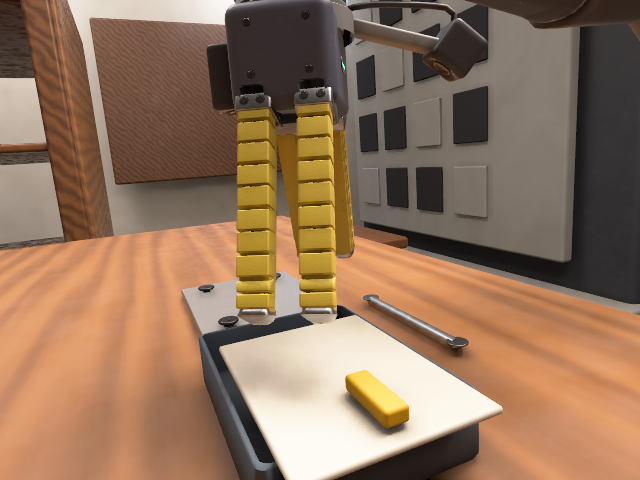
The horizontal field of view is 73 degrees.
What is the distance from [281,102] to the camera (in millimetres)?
212

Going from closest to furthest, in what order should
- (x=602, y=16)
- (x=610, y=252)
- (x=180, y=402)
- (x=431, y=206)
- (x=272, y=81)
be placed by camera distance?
(x=272, y=81) → (x=180, y=402) → (x=602, y=16) → (x=610, y=252) → (x=431, y=206)

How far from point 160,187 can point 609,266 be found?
142.28 inches

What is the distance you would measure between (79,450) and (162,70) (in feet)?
13.21

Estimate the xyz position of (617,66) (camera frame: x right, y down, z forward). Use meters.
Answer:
(1.409, -0.821, 2.035)

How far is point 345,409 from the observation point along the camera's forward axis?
18.5cm

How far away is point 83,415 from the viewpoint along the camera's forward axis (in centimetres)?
26.9

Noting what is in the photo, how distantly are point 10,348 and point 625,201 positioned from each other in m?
2.46

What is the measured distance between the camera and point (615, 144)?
6.864 ft

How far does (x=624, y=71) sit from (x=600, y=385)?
232.4 centimetres

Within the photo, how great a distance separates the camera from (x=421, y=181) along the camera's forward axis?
329.8cm

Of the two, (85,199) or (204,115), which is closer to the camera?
(85,199)

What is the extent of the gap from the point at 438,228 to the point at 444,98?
927 millimetres

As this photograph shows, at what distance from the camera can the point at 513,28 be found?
2.39 meters

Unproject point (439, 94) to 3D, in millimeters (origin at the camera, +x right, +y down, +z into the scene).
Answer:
(836, -1018, 3008)

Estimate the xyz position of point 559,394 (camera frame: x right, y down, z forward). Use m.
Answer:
(0.142, 0.091, 0.254)

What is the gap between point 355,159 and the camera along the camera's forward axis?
489.8cm

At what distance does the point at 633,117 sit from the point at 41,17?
237.2 cm

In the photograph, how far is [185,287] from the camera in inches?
21.31

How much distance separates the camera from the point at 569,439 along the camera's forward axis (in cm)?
21.5

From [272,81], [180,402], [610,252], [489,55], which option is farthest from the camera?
[489,55]

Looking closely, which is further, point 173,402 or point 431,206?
point 431,206

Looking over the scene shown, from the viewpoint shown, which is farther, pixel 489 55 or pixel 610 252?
pixel 489 55
